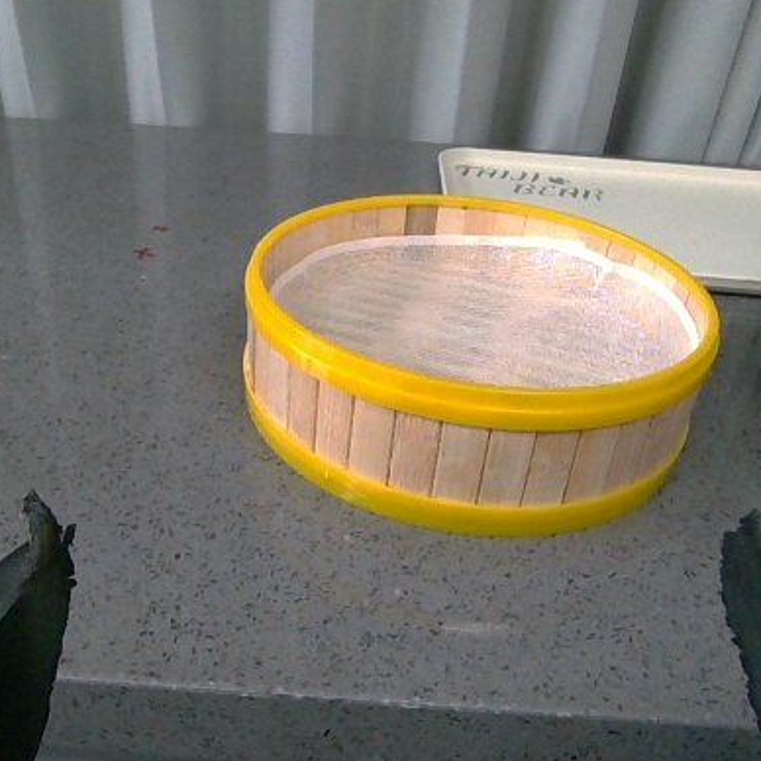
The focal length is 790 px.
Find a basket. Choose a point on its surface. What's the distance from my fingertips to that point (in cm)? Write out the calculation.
Where the fingertips would meet: at (387, 559), depth ≈ 10.2 cm
Basket: at (383, 393), depth ≈ 29.0 cm
Forward = object depth - fingertip depth = 29.0 - 10.2 = 18.8 cm
Right of the fingertips ≈ 1.5 cm
Down from the fingertips ≈ -2.2 cm
Straight-line distance = √(forward² + right² + down²) = √(18.8² + 1.5² + (-2.2)²) = 19.0 cm
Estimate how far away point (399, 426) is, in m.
0.295
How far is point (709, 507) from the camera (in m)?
0.336
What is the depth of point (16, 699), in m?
0.083
